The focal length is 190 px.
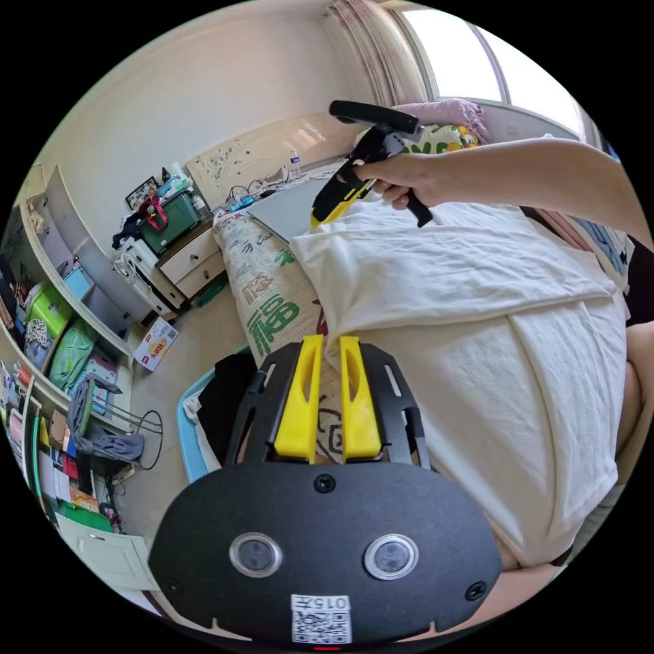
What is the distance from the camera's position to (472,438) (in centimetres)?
11.4

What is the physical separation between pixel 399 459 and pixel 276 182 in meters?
1.652

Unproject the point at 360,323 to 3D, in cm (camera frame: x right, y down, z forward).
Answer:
(3.4, -1.0, 20.1)

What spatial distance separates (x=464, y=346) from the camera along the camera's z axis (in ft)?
0.513

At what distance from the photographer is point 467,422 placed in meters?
0.123

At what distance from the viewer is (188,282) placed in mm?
1207

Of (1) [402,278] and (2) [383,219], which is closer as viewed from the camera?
(1) [402,278]

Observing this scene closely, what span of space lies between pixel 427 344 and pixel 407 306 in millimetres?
51

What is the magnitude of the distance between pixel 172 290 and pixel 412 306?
5.644 feet

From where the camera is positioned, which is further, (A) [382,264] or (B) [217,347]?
(B) [217,347]

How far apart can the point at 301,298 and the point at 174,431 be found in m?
1.114

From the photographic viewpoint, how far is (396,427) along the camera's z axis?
2.60 inches

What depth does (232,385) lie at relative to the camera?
44.5 centimetres

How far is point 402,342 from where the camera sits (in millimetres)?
183

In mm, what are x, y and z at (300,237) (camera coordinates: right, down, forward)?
(-58, -201, 367)

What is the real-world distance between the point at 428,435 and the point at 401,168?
0.778 feet

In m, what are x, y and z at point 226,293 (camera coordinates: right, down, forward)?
(-0.778, -0.303, 1.321)

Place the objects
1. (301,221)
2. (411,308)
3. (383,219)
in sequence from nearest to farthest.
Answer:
(411,308) < (383,219) < (301,221)

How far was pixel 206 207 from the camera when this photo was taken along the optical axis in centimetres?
120.8

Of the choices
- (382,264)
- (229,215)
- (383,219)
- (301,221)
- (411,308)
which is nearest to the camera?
(411,308)

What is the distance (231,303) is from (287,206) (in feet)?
2.684

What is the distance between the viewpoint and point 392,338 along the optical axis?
0.622 ft
